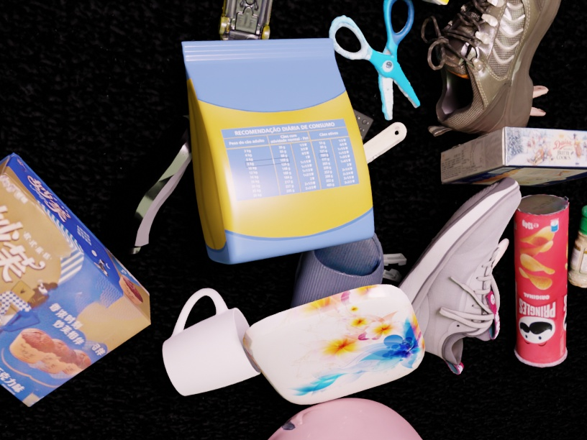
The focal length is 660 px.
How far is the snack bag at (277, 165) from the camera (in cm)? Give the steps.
Edge pixels: (277, 39), (277, 256)
True size across the view ≈ 21.3 cm
Size in the image = 256 - 39 = 217 px
Depth = focal length · true size / size in the image = 660 · 21.3 / 217 = 64.8 cm
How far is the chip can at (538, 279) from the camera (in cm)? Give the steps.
Edge pixels: (541, 193), (541, 367)
True size across the view ≈ 23.0 cm
Size in the image = 367 - 193 = 174 px
Depth = focal length · true size / size in the image = 660 · 23.0 / 174 = 87.2 cm
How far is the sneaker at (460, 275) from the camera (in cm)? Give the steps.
Edge pixels: (521, 195), (420, 330)
True size across the view ≈ 19.4 cm
Size in the image = √((521 - 420)² + (330 - 195)²) = 169 px
Depth = focal length · true size / size in the image = 660 · 19.4 / 169 = 75.8 cm
